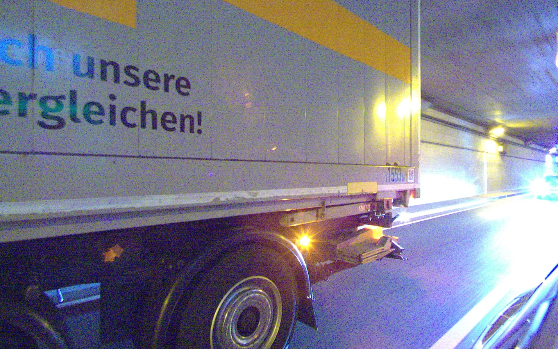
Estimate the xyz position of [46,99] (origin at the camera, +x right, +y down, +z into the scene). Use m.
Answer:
(-1.05, -0.32, 1.32)

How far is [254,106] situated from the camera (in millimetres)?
1912

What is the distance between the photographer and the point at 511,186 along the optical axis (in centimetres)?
2239

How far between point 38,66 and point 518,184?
31113 mm

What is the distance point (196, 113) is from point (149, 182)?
43cm

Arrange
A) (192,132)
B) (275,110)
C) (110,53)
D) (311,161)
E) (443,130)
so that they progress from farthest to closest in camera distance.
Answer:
(443,130), (311,161), (275,110), (192,132), (110,53)

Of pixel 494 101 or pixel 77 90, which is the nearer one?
pixel 77 90

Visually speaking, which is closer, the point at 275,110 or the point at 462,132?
the point at 275,110

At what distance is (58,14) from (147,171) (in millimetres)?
692

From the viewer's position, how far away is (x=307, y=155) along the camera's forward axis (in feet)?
6.95

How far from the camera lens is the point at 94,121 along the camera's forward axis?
1.30 m

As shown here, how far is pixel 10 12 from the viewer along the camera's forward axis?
3.65 feet

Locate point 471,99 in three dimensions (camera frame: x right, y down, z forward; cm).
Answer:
(850, -301, 1252)

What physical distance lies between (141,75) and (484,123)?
21.6 metres

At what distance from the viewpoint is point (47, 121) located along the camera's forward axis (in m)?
1.17

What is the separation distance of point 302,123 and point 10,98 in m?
1.65

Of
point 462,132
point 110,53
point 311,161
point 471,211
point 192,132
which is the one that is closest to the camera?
point 110,53

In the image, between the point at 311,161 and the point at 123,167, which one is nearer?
the point at 123,167

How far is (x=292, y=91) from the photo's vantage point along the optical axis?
6.34 feet

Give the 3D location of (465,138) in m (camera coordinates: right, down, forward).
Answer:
(10.68, -1.78, 16.18)

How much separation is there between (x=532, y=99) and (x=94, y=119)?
1691 centimetres

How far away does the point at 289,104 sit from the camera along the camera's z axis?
1939 millimetres

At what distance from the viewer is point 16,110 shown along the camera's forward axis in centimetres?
116
